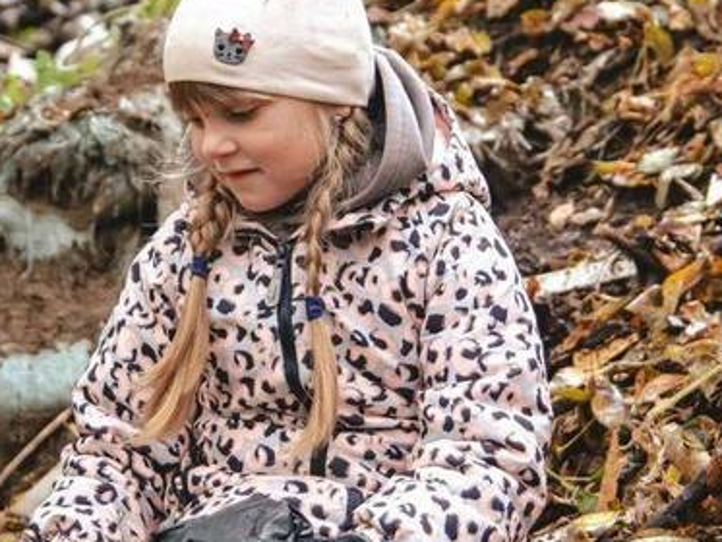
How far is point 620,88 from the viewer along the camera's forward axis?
5.36 m

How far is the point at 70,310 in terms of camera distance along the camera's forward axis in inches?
205

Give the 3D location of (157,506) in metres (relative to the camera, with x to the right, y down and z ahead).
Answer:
(-0.36, 0.42, 3.20)

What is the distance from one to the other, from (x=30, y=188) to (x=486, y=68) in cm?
144

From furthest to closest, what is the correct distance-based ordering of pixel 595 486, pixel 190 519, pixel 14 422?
pixel 14 422
pixel 595 486
pixel 190 519

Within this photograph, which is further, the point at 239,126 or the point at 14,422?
the point at 14,422

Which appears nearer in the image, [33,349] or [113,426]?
[113,426]

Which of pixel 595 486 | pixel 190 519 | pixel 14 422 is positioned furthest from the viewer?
pixel 14 422

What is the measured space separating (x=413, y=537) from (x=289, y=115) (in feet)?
2.41

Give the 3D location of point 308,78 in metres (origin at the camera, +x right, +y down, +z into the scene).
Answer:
(-0.09, -0.32, 2.99)

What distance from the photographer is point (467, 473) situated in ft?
9.26

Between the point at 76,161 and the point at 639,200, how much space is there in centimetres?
167

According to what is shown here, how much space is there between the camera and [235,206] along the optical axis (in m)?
3.16

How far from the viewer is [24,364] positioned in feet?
16.5

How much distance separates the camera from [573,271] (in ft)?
15.2

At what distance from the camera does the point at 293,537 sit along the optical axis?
2.77 metres

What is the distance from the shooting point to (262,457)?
3093mm

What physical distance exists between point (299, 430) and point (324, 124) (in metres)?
0.53

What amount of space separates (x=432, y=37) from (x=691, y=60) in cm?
84

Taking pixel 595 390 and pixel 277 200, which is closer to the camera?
pixel 277 200

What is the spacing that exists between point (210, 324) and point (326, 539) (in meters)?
0.55

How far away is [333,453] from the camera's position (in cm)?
305

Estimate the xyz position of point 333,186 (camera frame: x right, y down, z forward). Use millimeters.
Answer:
(-46, -142, 3040)
